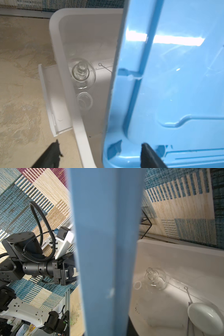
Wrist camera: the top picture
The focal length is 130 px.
| alignment offset from the gripper axis to the white tub near (x=58, y=46) (m; count right and down as positive) | [-0.054, -0.038] |
| fingertips to the white tub near (x=58, y=46) along approach axis (m) | 0.121 |
